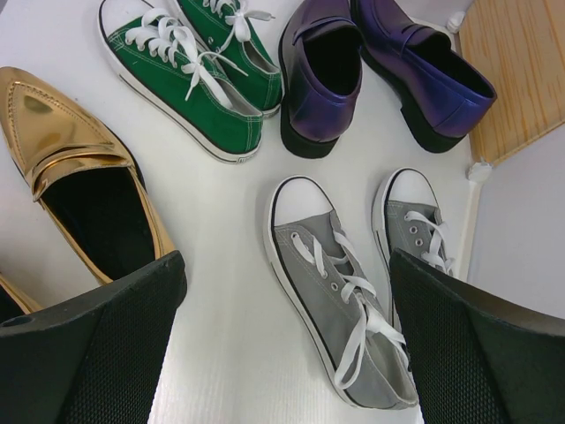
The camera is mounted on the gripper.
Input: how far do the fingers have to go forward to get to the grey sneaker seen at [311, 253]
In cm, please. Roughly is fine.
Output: I'd say 11 centimeters.
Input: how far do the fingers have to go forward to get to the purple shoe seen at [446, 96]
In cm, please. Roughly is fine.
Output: I'd say 32 centimeters.
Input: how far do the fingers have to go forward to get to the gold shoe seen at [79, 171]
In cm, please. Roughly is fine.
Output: I'd say 14 centimeters.
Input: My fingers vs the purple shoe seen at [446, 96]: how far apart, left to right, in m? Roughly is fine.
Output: I'd say 0.21 meters to the right.
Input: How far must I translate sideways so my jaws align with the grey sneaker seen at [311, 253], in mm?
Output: Should be 26 millimeters to the right.
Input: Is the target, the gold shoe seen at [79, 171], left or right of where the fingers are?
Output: Looks like left.
